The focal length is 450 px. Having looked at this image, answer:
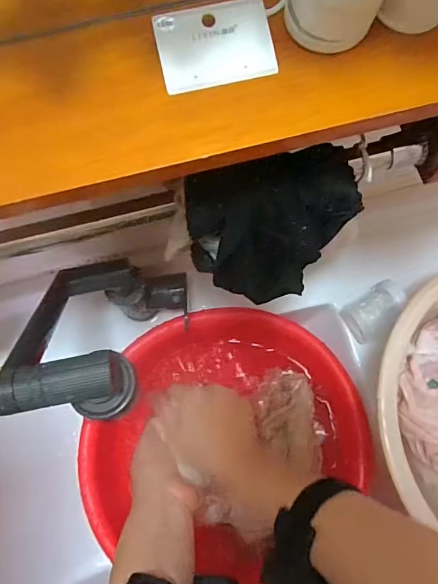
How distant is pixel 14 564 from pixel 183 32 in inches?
24.16

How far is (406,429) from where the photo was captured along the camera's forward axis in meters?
0.471

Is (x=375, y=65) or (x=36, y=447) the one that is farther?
(x=36, y=447)

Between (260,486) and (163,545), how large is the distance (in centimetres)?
19.8

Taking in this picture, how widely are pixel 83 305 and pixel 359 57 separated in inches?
17.60

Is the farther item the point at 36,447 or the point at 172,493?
the point at 36,447

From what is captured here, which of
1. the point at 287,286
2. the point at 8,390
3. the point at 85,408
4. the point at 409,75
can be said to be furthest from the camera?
the point at 287,286

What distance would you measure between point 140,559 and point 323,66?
0.397 m

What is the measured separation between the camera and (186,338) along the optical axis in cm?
56.8

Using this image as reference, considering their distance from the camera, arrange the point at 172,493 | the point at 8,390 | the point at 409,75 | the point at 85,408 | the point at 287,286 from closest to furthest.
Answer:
the point at 409,75, the point at 8,390, the point at 85,408, the point at 287,286, the point at 172,493

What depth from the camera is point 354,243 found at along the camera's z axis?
586 millimetres

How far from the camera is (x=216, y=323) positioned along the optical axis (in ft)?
1.890

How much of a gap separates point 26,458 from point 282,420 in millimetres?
336

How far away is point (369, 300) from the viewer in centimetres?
53.4

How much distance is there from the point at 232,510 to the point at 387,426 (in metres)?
0.240

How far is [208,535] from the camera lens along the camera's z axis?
21.55 inches

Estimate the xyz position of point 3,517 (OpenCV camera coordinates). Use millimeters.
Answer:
(-268, 280, 559)

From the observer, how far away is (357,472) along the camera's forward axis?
0.545 meters

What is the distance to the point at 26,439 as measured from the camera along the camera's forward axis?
0.589m

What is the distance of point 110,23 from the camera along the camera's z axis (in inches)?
9.14

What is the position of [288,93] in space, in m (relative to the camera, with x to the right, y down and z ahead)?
(0.033, -0.094, 0.211)

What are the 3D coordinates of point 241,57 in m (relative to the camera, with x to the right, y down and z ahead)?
(0.010, -0.111, 0.213)
